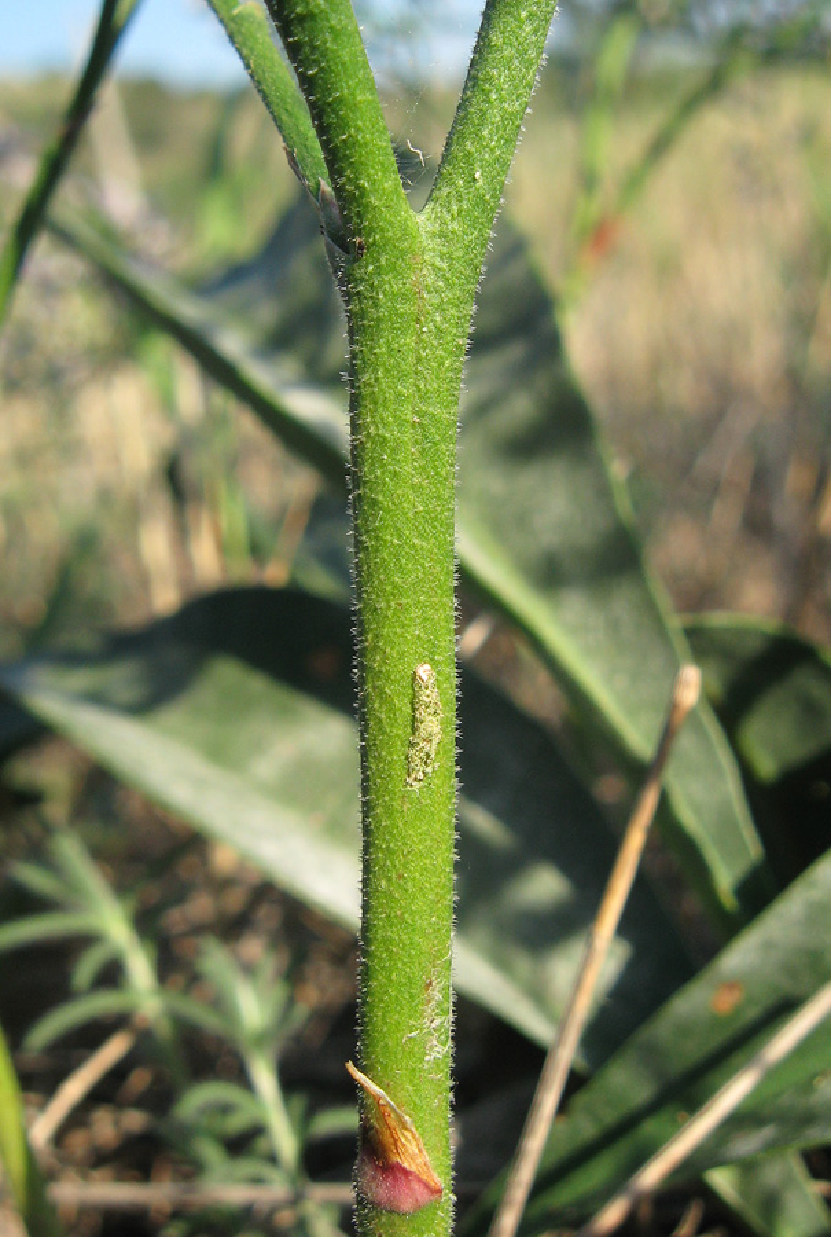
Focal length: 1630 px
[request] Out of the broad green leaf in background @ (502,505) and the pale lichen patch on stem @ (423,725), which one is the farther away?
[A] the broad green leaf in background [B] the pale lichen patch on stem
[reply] [A]
